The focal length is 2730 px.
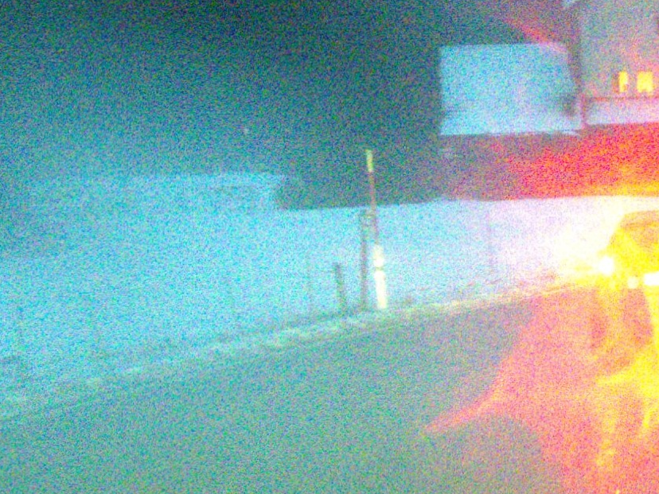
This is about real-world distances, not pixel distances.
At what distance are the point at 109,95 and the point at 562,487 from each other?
23972 mm

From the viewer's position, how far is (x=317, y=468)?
1685 cm

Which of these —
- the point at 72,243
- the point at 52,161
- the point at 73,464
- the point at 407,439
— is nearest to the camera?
the point at 73,464

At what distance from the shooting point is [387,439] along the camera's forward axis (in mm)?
18307

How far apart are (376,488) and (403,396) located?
275 inches

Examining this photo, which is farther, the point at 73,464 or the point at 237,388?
the point at 237,388

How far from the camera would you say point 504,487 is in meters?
15.9

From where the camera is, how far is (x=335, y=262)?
1445 inches

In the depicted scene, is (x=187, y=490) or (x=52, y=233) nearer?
(x=187, y=490)

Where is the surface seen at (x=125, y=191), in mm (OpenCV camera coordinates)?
(-2815, -758, 37854)

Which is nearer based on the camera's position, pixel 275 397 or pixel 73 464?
pixel 73 464

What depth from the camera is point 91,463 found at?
54.9 feet

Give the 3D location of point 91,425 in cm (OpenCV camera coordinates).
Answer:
(-171, 128, 1972)

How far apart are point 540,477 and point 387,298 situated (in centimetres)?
2053

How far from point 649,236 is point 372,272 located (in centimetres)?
1152

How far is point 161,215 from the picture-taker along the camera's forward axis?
1495 inches

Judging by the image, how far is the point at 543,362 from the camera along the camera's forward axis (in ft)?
83.3

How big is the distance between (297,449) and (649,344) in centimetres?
815

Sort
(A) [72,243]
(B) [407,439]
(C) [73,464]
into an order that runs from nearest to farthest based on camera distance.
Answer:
(C) [73,464], (B) [407,439], (A) [72,243]

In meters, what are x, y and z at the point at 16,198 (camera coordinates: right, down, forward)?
(-4.35, -0.67, 38.25)

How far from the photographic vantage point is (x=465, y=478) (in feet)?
53.9

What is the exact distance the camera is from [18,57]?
37.7 m

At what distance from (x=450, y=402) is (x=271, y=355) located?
613 centimetres
